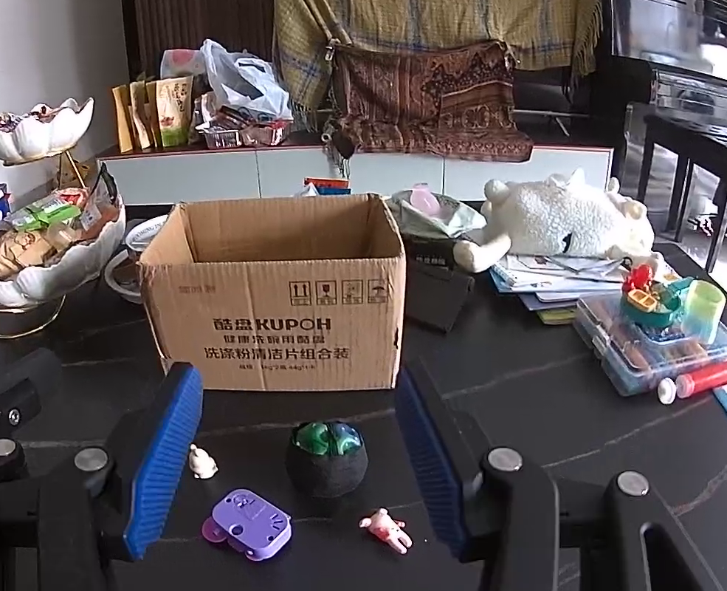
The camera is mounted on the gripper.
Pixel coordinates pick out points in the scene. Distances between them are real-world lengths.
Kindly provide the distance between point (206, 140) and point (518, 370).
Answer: 1.45 m.
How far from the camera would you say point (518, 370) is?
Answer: 0.47 m.
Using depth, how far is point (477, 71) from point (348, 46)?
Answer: 0.49 m.
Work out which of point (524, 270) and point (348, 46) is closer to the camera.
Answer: Point (524, 270).
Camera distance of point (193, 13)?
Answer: 1.53 m.
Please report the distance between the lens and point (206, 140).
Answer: 1.53 m.
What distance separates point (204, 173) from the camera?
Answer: 1.51 m.
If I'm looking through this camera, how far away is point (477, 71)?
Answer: 1.51 m.
